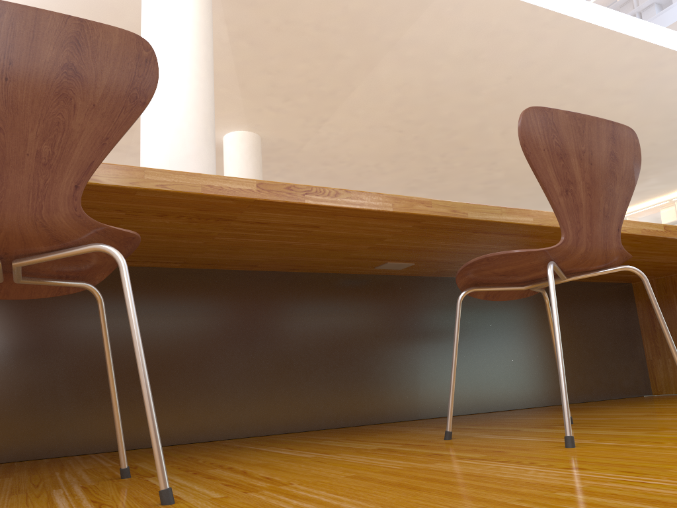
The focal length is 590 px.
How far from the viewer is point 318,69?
5495 millimetres

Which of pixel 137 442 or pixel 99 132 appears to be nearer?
pixel 99 132

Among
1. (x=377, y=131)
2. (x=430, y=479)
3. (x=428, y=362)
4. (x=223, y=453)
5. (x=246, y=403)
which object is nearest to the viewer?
(x=430, y=479)

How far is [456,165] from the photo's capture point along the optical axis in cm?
780

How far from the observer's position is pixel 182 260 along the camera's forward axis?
183 centimetres

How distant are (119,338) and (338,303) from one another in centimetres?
78

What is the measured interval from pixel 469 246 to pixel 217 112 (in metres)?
4.71

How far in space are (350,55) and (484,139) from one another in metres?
2.50

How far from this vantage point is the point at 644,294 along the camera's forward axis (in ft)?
9.61

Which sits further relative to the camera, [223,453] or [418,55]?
[418,55]

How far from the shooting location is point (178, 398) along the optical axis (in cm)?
184

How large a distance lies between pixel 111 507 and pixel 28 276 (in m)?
0.44

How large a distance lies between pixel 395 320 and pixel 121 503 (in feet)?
5.14

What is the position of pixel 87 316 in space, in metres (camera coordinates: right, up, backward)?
(-0.76, -0.19, -1.77)

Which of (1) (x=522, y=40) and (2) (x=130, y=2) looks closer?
(2) (x=130, y=2)

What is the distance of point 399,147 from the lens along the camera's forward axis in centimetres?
721

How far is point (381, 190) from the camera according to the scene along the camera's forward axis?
8482mm

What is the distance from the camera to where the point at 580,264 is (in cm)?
129

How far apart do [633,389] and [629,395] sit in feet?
0.14

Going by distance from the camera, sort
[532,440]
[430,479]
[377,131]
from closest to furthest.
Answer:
1. [430,479]
2. [532,440]
3. [377,131]

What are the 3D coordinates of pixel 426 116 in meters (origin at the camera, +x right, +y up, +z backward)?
(0.97, 1.53, -6.50)

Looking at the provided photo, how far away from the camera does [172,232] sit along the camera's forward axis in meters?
1.53

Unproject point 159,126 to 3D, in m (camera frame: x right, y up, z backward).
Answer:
(-1.00, 0.71, -3.27)
